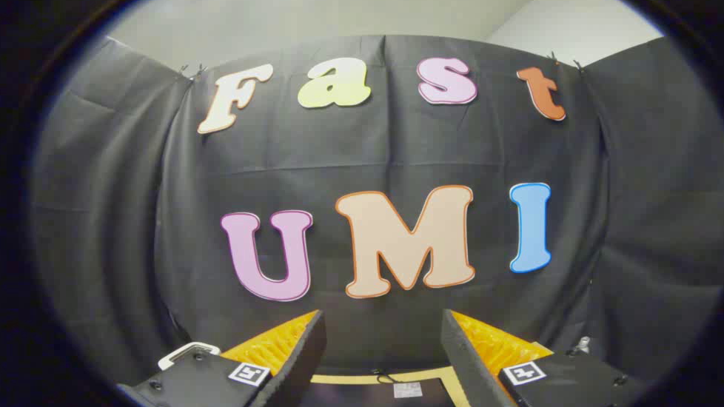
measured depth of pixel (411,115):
659 millimeters
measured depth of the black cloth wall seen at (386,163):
633 millimeters
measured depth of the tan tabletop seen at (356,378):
534 millimeters
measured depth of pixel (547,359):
51 millimeters
